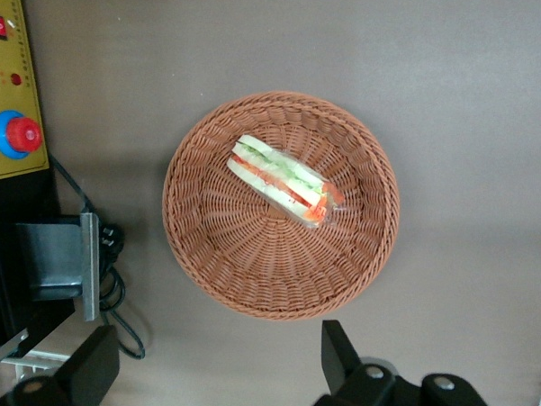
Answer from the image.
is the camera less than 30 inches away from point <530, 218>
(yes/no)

Yes

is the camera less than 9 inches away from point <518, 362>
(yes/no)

No

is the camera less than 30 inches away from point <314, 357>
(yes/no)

Yes

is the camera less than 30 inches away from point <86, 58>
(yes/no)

Yes

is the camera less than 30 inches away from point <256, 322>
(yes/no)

Yes

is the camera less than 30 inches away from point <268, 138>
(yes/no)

Yes

